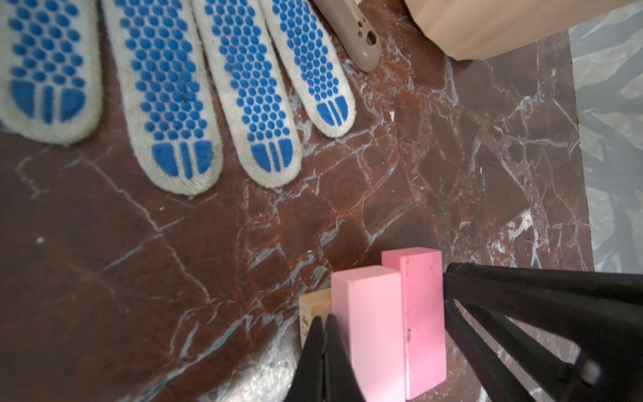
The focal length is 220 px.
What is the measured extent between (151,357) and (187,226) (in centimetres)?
4.6

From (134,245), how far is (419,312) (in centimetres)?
12.3

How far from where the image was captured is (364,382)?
0.090 metres

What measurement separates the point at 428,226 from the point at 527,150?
16.8 cm

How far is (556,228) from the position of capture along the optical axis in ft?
0.829

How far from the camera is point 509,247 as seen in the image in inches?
8.03

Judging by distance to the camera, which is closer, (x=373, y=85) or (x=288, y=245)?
(x=288, y=245)

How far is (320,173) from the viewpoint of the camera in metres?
0.119

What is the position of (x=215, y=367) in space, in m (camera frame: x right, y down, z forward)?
(-0.043, 0.064, 0.092)

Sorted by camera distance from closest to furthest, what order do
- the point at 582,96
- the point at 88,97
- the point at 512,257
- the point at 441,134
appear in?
the point at 88,97, the point at 441,134, the point at 512,257, the point at 582,96

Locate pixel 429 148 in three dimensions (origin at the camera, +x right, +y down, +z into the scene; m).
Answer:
(0.078, -0.034, 0.160)

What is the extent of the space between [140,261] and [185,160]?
3.8cm

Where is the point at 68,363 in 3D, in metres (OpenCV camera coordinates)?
(-0.082, 0.050, 0.073)

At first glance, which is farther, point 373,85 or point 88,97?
point 373,85

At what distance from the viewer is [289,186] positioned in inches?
4.36

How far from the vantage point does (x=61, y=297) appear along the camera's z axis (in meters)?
0.073

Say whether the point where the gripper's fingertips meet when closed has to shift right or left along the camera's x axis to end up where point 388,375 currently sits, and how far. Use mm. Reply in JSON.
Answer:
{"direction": "right", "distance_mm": 30}

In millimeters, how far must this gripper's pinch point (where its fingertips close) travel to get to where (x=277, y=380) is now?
34

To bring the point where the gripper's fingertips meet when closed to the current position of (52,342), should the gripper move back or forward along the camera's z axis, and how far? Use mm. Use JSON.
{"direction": "back", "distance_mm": 22}

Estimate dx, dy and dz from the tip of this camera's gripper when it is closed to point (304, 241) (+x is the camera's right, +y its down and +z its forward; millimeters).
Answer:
(-7, -31, 19)

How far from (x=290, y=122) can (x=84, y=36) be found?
2.90 inches

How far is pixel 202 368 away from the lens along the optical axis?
90 millimetres

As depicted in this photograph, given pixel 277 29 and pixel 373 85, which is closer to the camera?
pixel 277 29

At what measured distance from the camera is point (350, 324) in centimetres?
8.9

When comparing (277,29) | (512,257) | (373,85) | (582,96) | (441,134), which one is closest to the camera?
(277,29)

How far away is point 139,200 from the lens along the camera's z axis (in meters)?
0.084

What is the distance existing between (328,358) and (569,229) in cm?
35.9
